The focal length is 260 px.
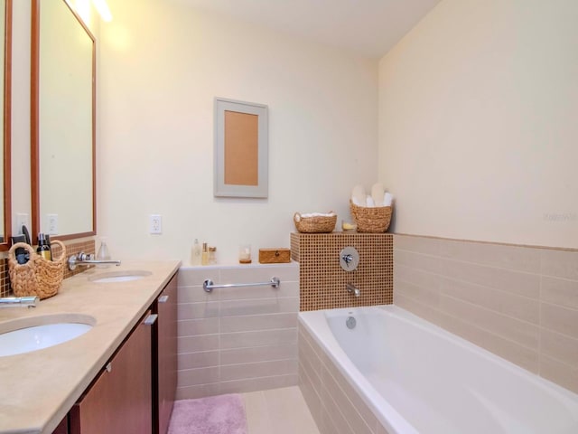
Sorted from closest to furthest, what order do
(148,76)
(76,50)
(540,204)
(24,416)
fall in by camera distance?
(24,416), (540,204), (76,50), (148,76)

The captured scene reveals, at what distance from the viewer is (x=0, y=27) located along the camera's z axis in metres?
0.93

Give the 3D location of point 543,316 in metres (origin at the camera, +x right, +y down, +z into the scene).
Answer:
(1.08, 0.42, 1.09)

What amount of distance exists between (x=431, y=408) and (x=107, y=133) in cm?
252

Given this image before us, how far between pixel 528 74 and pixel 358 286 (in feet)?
4.97

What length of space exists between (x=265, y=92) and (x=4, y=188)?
158cm

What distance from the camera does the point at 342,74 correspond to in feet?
7.07

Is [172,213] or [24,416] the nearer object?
[24,416]

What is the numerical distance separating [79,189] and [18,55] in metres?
0.66

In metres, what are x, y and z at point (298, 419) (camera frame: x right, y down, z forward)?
(0.06, 1.19, 1.51)

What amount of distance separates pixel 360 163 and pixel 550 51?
1.24 metres

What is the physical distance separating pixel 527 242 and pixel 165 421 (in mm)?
1939

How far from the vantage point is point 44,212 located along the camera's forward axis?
117 cm

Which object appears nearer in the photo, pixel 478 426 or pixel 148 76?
pixel 478 426

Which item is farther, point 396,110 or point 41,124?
point 396,110

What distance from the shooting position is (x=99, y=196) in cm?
167

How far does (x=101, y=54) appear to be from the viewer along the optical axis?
1.66 meters

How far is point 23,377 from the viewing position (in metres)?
0.48

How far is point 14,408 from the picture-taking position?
40 cm

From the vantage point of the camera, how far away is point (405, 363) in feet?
5.39

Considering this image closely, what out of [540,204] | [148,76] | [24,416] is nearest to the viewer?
[24,416]

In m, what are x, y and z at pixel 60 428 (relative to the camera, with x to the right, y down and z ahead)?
(-0.40, 0.37, 0.45)

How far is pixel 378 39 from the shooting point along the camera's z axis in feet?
6.59
